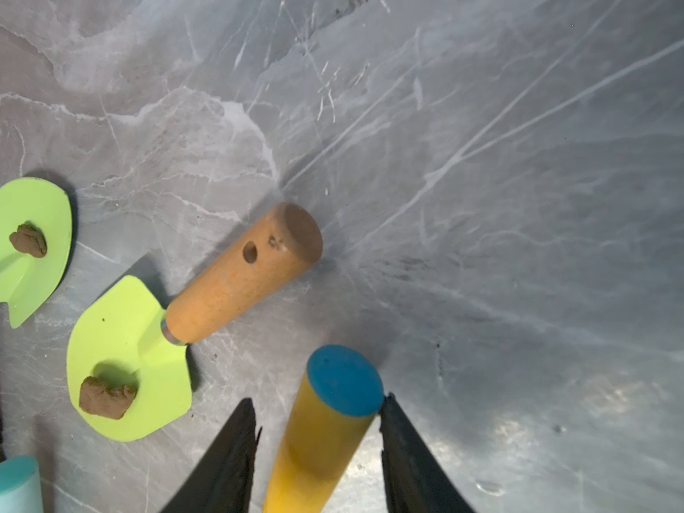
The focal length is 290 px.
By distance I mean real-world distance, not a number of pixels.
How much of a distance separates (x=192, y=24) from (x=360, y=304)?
15.5cm

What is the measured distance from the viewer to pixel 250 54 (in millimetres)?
130

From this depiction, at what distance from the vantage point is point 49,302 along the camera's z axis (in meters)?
0.17

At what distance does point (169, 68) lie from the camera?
143 millimetres

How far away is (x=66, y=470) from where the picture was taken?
17.5 cm

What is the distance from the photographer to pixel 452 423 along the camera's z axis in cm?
11.3

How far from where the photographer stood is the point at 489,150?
107 mm

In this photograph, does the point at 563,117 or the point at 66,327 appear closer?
the point at 563,117

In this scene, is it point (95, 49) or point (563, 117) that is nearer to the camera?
point (563, 117)

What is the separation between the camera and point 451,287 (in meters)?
0.11

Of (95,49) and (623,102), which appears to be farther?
(95,49)

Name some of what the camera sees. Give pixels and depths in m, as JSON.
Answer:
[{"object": "blue end cap", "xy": [344, 382], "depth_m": 0.088}, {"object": "bright metal ferrule", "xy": [171, 337], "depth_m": 0.124}]

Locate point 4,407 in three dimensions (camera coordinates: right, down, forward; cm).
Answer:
(-24.8, 10.3, 19.2)

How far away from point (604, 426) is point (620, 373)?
0.056 feet

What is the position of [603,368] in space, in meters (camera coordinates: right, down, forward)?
(0.083, 0.034, 0.101)

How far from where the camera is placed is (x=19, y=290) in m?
0.18

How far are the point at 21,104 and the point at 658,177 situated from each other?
337 mm

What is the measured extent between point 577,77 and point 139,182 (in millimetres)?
198
